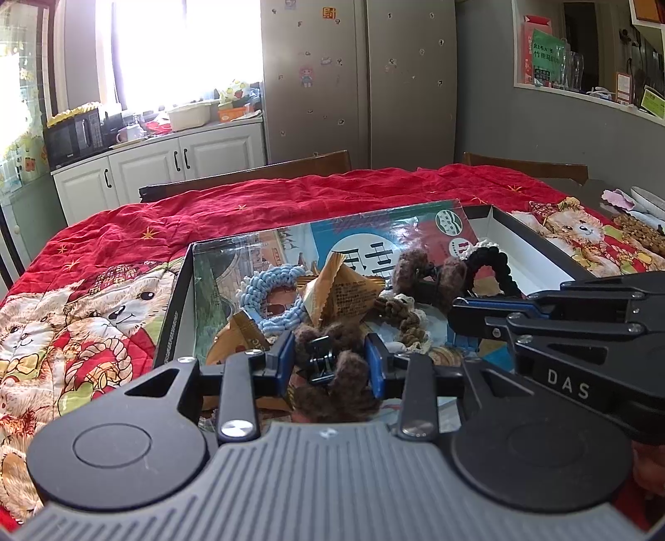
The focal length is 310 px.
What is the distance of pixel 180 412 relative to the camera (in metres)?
0.065

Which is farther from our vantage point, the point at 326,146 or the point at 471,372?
the point at 326,146

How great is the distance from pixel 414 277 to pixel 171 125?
66.86 inches

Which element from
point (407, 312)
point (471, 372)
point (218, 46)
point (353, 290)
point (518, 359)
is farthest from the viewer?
point (218, 46)

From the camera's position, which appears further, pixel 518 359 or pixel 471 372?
pixel 518 359

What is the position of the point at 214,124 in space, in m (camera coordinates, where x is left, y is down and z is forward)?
(0.624, -0.760, 1.481)

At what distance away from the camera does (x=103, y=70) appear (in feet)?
4.272

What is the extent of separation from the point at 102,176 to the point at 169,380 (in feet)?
6.026

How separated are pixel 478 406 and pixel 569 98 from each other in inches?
47.79

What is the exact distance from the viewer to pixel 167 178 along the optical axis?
1.469m

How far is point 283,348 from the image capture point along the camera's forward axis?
0.122m

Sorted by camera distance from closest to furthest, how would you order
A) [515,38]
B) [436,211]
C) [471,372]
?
[471,372] < [436,211] < [515,38]

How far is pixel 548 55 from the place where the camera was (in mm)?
742

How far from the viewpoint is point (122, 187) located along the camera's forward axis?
55.67 inches

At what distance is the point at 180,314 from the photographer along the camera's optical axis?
19.5cm

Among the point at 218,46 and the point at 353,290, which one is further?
the point at 218,46

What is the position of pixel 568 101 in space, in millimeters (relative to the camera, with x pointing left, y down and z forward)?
(-849, -578, 732)

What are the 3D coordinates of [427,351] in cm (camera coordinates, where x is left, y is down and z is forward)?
(-6.3, 5.6, 18.7)

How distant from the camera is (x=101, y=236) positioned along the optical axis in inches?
14.05

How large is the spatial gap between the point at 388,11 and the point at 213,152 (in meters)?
1.108

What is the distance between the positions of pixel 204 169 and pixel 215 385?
1638mm

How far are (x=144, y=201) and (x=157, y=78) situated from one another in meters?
1.648

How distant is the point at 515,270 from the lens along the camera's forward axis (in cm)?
26.3
